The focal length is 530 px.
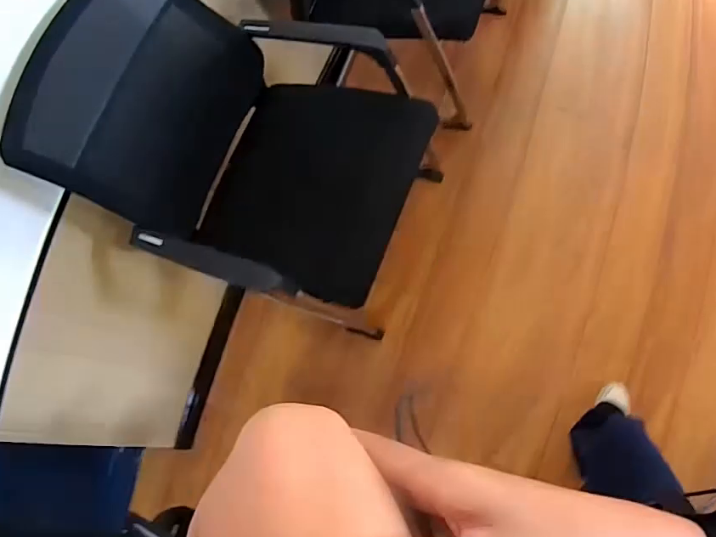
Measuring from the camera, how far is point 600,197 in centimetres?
132.6

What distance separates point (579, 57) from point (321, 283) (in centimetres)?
111.3

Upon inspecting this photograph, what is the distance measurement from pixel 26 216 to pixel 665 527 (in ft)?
3.646

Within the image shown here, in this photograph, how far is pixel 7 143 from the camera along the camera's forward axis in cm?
74.2

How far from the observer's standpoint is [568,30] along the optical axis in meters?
1.479

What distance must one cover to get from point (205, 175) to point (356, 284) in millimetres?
465

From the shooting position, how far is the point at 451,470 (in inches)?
7.78

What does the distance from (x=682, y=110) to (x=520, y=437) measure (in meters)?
1.081

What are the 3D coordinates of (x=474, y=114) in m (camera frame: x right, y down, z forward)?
(0.353, -0.480, 1.543)

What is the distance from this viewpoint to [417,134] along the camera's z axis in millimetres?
1095

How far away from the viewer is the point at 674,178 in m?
1.260

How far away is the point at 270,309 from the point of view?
1.514 metres

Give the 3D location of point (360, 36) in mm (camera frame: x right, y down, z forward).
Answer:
(0, -479, 1004)

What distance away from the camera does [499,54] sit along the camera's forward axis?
155.8 cm

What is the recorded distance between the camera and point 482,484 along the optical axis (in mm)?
187

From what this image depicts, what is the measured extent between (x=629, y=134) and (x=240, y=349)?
1325mm

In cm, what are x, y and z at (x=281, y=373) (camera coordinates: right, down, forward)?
(-21.9, 29.7, 146.8)
